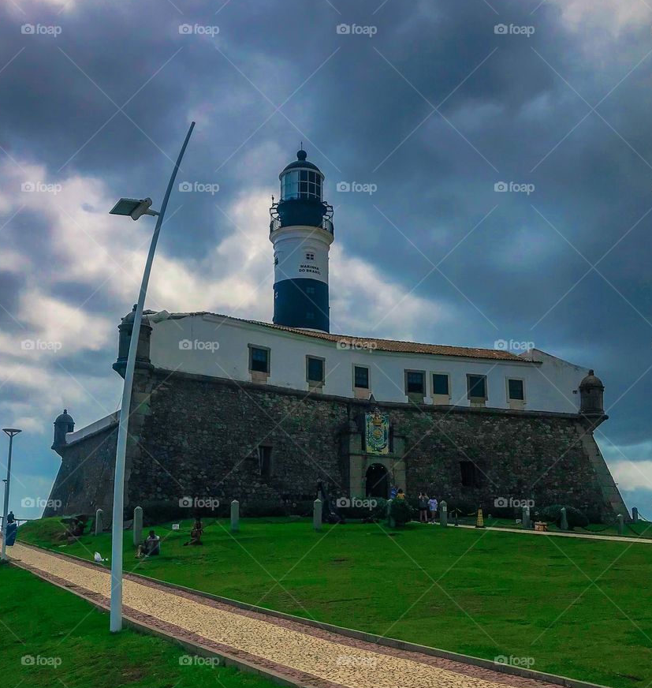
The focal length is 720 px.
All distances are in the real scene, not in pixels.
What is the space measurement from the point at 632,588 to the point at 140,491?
68.4ft

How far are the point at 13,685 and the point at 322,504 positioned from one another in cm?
1979

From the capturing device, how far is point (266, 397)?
3667 cm

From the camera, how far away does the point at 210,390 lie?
34604 mm

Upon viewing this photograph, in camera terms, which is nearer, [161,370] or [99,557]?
[99,557]

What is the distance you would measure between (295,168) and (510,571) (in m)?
35.4

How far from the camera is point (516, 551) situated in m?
22.4

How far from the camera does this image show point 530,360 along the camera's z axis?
44.8 m

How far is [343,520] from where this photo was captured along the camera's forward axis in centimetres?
3146

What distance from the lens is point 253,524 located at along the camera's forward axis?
97.2ft

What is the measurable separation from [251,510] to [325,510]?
3.65 m

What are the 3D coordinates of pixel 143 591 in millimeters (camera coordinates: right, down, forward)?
(-4434, 5997, 17552)

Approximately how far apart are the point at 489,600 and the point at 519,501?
28034 mm

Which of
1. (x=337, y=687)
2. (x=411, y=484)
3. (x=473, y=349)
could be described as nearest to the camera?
(x=337, y=687)

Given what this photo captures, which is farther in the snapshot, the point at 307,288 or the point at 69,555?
the point at 307,288

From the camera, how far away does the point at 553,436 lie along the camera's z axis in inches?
1710

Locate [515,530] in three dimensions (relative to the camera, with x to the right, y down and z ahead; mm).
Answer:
(7543, 7437, 28566)

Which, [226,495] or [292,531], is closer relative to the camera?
[292,531]

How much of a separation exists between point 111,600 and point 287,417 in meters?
24.2

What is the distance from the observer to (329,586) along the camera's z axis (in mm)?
16787

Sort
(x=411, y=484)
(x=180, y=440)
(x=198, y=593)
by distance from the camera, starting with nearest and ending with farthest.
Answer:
(x=198, y=593)
(x=180, y=440)
(x=411, y=484)

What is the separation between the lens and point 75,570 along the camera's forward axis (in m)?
21.7

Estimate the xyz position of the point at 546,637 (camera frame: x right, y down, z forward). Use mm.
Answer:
(3500, 4658, 11333)
